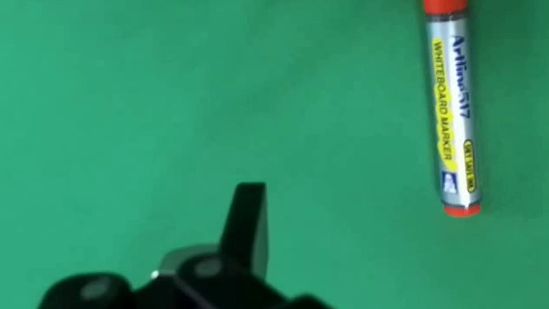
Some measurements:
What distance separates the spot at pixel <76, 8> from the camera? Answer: approx. 0.280 meters
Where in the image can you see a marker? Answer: <450, 86>
